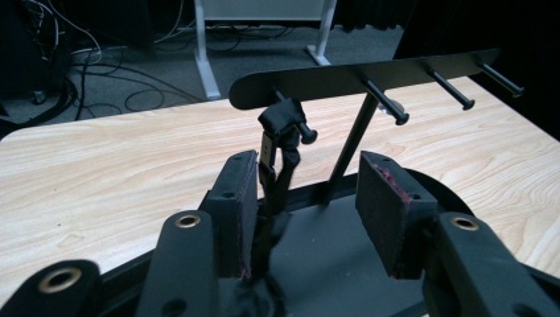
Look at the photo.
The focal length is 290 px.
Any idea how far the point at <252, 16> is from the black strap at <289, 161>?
Roughly 156.6 centimeters
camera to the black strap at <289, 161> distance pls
Roughly 16.2 centimeters
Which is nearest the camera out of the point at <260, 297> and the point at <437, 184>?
The point at <260, 297>
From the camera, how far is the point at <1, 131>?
Roughly 103.8 centimeters
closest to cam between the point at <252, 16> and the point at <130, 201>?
The point at <130, 201>
